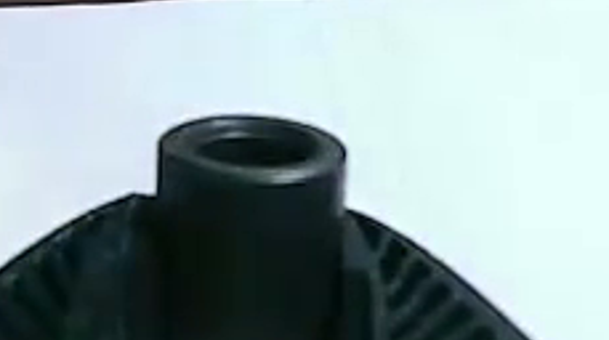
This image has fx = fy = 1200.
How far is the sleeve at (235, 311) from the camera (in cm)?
13.0
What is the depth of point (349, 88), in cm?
38.9
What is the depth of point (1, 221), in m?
0.334
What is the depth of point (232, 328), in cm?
12.4
